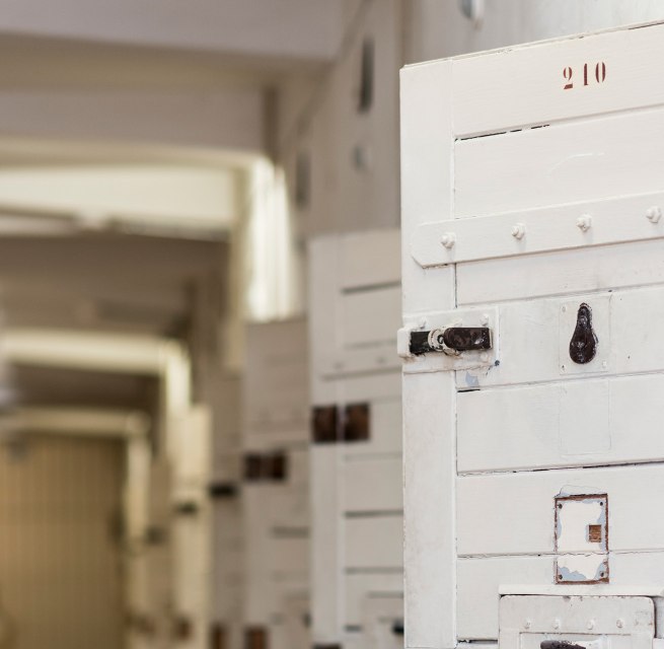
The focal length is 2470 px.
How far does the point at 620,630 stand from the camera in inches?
223

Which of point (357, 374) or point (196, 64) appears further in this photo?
point (196, 64)

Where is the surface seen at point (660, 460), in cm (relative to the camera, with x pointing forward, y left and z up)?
(576, -77, -32)

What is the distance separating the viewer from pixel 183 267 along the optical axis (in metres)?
22.1

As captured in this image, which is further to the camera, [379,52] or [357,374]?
[379,52]

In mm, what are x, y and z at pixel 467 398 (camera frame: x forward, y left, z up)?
(6264, -344, -186)

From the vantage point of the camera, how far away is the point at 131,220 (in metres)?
19.5

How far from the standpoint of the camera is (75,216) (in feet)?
63.0

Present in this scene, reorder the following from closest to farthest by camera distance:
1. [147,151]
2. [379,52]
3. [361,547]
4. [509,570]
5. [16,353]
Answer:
[509,570], [361,547], [379,52], [147,151], [16,353]

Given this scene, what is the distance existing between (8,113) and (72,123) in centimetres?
46

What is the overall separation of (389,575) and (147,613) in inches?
593

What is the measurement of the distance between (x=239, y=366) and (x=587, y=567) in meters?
13.4

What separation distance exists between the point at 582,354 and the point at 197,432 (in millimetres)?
11872

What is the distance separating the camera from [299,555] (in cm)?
1191

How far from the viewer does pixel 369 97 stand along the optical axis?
37.8ft

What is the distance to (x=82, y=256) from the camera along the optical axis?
71.6 ft

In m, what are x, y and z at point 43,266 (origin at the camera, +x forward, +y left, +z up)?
(21.91, 2.56, 0.52)

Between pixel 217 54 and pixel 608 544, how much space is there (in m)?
8.22

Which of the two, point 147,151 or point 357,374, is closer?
point 357,374

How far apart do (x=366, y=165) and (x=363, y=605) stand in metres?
2.89

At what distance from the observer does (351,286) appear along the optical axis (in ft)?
30.4

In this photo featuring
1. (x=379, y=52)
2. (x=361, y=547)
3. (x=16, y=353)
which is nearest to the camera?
(x=361, y=547)

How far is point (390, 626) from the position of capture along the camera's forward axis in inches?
354
